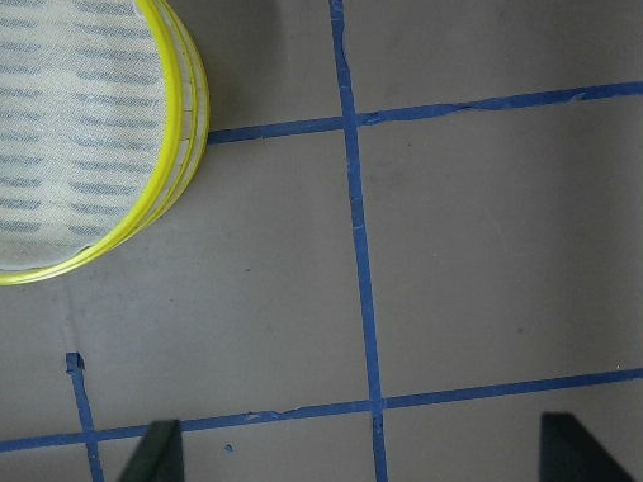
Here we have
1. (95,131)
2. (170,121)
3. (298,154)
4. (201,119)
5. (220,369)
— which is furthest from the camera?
(220,369)

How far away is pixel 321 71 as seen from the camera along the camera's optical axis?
17.61 inches

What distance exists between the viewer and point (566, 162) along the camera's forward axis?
0.466 metres

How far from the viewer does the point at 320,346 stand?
49.6 cm

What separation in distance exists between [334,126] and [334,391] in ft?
0.728

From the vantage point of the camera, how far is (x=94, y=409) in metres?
0.503

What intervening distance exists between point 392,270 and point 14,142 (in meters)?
0.291

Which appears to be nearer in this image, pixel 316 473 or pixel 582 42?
pixel 582 42

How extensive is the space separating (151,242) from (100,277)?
0.167ft

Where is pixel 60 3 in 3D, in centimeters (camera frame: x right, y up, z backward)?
(-15.9, 14.4, -35.0)

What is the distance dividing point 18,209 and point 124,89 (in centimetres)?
10.6

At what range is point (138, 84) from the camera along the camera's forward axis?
0.362 meters

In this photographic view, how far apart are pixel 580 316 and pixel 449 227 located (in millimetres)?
136

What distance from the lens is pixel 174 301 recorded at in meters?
0.484

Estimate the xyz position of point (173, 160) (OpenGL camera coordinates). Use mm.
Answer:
(-87, 47, -342)

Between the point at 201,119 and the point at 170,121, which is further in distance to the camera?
the point at 201,119

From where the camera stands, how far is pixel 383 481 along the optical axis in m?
0.525

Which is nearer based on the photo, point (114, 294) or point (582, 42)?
point (582, 42)

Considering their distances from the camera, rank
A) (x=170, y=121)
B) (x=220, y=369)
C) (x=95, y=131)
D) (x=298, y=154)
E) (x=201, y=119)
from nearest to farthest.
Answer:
(x=170, y=121) → (x=95, y=131) → (x=201, y=119) → (x=298, y=154) → (x=220, y=369)

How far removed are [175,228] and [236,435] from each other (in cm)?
18.6

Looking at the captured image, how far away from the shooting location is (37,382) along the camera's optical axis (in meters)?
0.496

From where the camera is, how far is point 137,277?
479 millimetres

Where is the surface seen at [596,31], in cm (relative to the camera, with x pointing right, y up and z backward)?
(20.8, 15.9, -44.2)
